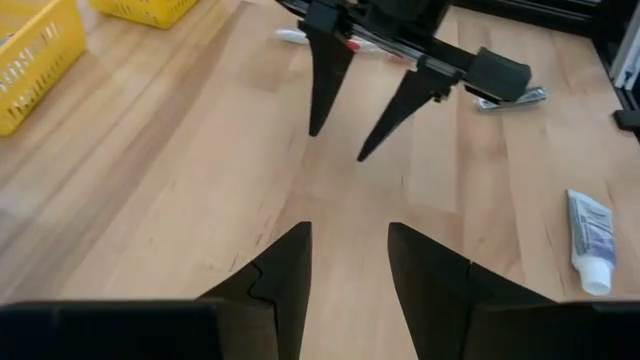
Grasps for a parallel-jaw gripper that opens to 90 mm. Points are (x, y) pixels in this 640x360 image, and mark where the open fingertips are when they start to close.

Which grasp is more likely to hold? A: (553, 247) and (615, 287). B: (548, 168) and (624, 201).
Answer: A

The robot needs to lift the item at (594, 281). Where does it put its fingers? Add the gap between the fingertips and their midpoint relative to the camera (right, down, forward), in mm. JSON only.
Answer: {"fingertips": [[543, 217], [631, 258]], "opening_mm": 69, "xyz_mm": [212, 44, 258]}

